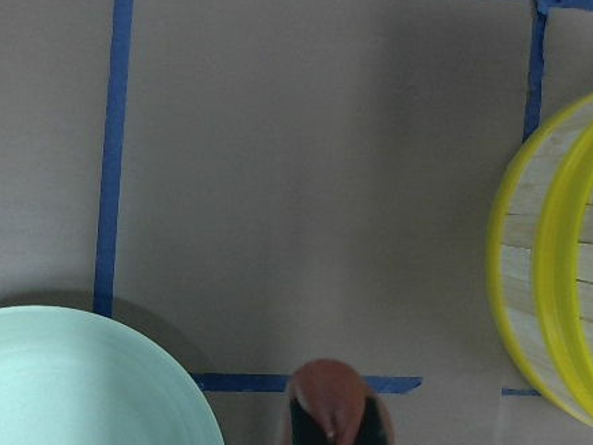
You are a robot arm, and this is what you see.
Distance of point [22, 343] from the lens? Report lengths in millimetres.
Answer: I'd estimate 331 millimetres.
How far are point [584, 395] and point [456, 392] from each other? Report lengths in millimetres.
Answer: approx 80 millimetres
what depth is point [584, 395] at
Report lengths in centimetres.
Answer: Close to 32.4 centimetres.
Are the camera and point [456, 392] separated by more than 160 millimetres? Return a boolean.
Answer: True
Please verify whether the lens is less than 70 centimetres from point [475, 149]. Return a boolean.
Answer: True
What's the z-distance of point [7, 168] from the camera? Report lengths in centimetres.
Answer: The camera is 33.4 centimetres from point [7, 168].
